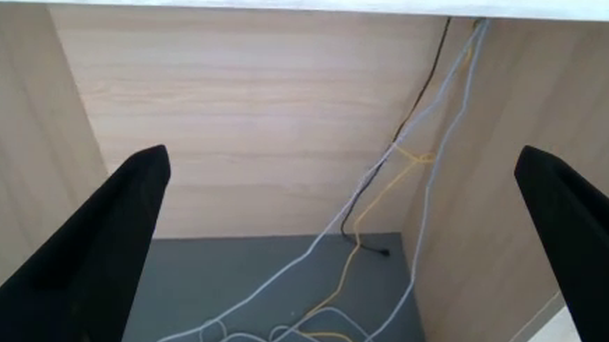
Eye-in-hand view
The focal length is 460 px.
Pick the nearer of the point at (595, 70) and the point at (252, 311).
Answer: The point at (595, 70)
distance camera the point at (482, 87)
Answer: 0.820 m
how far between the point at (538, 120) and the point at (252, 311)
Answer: 0.748 m
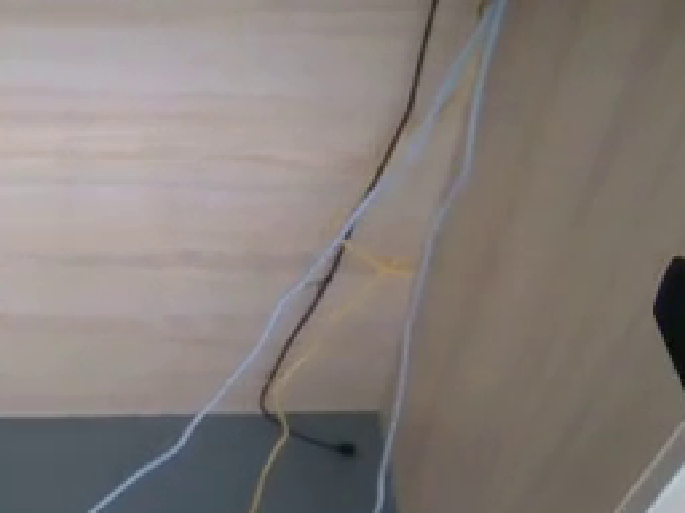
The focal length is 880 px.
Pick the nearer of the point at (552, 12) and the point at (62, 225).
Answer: The point at (552, 12)
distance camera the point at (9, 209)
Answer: 0.950 m
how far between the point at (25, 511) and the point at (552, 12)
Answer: 0.843 m
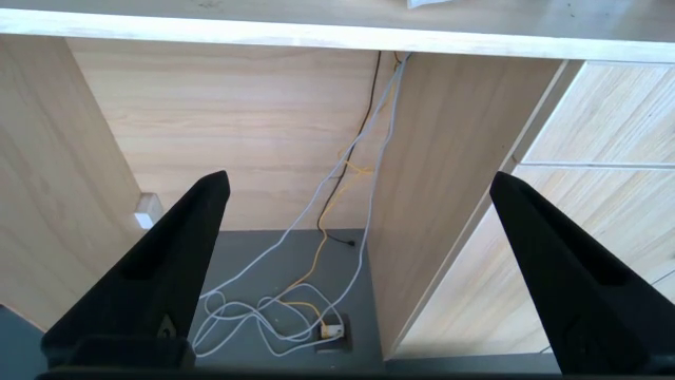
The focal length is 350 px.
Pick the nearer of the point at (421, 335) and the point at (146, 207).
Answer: The point at (421, 335)
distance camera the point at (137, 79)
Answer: 0.808 m
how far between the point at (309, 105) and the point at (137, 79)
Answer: 0.398 m
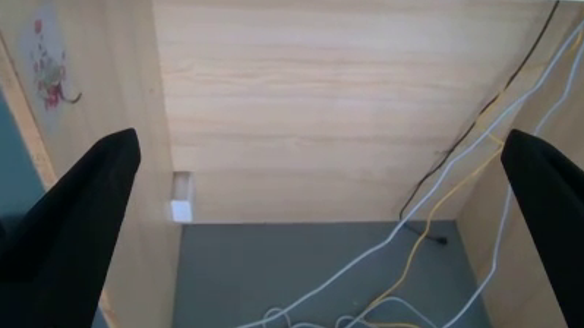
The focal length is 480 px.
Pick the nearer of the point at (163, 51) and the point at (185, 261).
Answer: The point at (163, 51)
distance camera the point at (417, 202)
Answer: 1.208 m
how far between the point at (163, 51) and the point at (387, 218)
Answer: 0.712 m
